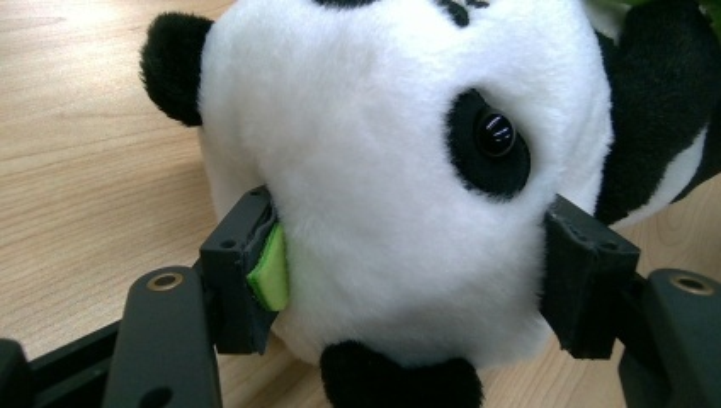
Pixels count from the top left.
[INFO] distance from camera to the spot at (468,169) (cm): 9
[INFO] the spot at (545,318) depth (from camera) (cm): 8
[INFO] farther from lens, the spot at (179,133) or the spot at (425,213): spot at (179,133)
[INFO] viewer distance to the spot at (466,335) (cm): 10
